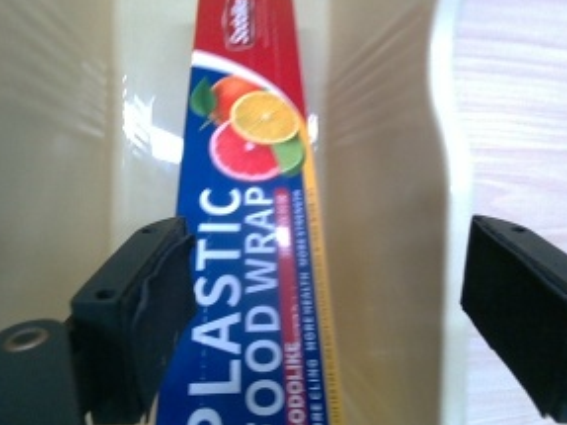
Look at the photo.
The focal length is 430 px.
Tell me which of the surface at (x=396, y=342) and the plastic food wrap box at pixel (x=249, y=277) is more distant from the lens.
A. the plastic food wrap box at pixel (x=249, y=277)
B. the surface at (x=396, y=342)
B.
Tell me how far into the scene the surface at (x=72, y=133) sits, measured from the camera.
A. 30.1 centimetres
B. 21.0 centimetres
B.
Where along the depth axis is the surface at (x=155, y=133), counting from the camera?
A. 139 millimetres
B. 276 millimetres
B.
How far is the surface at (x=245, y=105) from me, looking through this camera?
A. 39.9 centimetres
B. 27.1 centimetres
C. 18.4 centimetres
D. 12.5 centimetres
C.
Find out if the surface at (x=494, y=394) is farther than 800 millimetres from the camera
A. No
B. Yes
A.
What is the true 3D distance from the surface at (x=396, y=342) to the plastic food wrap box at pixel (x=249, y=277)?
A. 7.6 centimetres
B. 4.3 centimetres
A.
